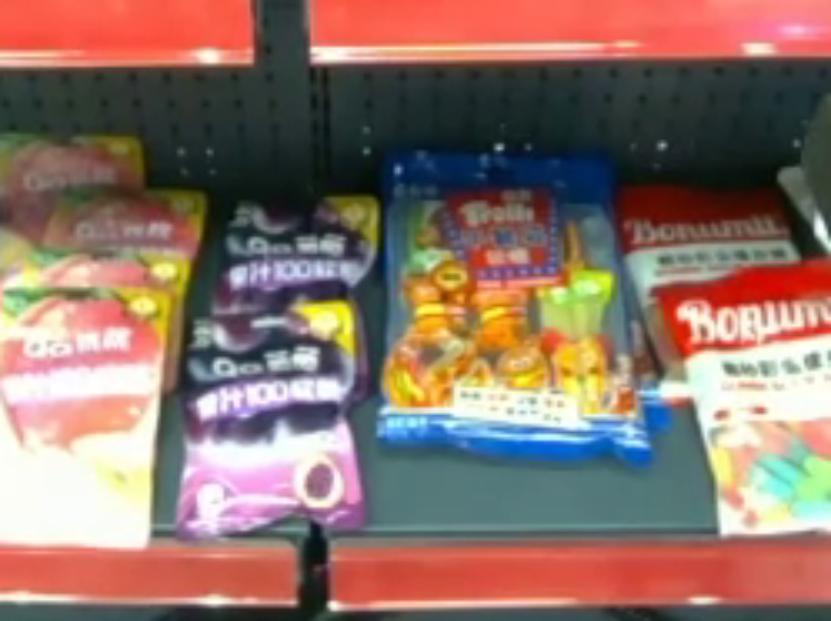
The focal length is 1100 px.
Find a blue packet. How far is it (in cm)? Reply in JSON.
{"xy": [515, 382], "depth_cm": 65.8}
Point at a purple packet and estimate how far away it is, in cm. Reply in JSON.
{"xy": [268, 362], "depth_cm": 69.2}
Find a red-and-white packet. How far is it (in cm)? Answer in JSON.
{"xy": [699, 232], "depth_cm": 75.5}
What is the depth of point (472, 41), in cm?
35.0
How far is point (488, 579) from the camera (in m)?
0.624
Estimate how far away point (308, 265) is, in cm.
74.4
